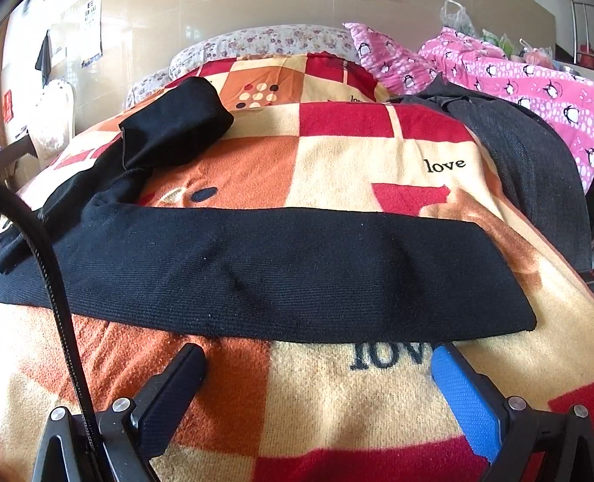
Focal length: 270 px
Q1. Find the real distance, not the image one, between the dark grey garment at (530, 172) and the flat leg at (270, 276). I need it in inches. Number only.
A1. 20.4

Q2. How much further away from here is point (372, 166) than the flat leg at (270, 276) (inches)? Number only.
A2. 6.0

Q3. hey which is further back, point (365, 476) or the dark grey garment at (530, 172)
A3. dark grey garment at (530, 172)

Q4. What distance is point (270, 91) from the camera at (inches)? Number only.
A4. 28.3

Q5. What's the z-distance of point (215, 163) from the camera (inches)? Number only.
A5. 11.9

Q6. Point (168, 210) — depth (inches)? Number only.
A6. 7.5

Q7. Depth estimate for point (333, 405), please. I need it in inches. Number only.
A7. 3.4

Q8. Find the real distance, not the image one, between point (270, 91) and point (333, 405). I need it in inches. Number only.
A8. 32.4

